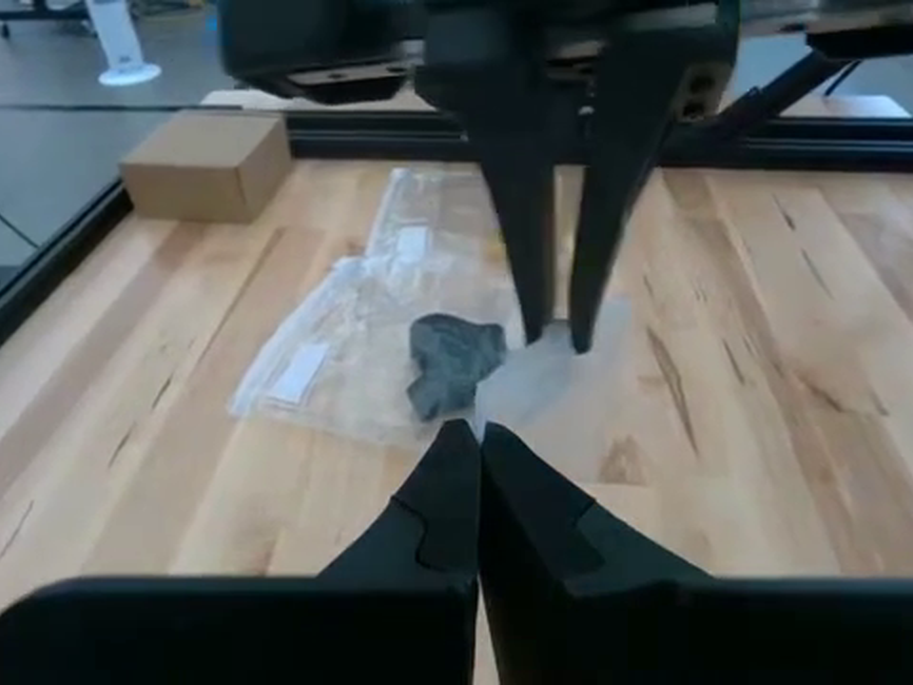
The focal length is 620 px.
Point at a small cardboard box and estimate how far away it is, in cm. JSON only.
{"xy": [206, 172], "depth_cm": 48.3}
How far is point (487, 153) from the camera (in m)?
0.152
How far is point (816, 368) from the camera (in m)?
0.359
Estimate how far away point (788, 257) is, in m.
0.443
